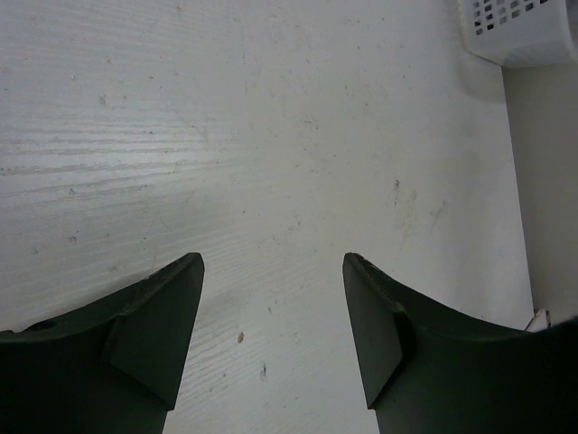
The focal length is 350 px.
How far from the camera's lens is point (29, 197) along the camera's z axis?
0.134 meters

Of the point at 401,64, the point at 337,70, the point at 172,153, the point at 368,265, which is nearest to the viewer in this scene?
the point at 368,265

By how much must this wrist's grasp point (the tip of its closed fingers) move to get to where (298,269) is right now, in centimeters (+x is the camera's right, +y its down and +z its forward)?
(1.5, 1.4, 7.8)

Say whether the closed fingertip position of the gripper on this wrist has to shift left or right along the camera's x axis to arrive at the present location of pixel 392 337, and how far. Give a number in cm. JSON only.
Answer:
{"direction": "right", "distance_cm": 3.0}

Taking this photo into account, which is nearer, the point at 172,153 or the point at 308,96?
the point at 172,153

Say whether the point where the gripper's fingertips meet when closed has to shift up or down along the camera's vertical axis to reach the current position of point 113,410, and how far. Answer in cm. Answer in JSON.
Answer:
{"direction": "down", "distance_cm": 2.4}

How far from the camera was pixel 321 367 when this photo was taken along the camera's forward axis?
0.778ft

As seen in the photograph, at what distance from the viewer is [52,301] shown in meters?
0.137

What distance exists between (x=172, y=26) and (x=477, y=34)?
41.8cm

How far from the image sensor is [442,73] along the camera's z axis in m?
0.402

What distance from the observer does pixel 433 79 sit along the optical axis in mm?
383

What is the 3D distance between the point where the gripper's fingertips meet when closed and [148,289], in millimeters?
59

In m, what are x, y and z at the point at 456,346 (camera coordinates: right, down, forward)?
(0.026, 0.018, 0.051)

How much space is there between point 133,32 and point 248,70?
68 mm

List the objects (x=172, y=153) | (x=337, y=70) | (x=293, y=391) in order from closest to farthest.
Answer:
1. (x=172, y=153)
2. (x=293, y=391)
3. (x=337, y=70)

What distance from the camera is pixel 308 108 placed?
9.56 inches

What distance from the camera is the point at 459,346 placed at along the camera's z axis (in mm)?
50

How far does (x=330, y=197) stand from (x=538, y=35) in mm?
340

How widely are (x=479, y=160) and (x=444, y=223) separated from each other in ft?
0.476

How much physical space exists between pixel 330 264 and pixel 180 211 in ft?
0.388

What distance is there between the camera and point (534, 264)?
24.56 inches

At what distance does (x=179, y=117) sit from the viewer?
178mm

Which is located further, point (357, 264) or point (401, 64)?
point (401, 64)

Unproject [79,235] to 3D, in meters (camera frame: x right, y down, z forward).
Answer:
(-0.084, 0.006, 0.144)

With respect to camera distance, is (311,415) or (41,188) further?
(311,415)

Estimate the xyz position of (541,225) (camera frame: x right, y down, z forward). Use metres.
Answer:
(0.450, 0.006, 0.605)

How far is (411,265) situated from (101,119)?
27.7 centimetres
